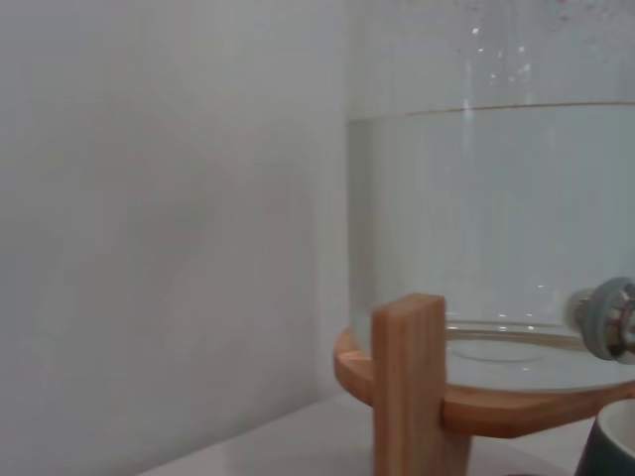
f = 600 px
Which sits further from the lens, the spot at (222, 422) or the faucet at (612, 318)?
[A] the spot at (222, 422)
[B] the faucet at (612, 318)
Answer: A
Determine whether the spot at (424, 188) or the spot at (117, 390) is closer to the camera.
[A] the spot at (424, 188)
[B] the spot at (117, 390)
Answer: A
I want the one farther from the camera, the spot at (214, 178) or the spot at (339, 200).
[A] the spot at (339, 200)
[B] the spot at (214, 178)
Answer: A
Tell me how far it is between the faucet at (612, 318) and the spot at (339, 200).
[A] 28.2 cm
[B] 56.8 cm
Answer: A
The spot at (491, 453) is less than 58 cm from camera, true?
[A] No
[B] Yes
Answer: B
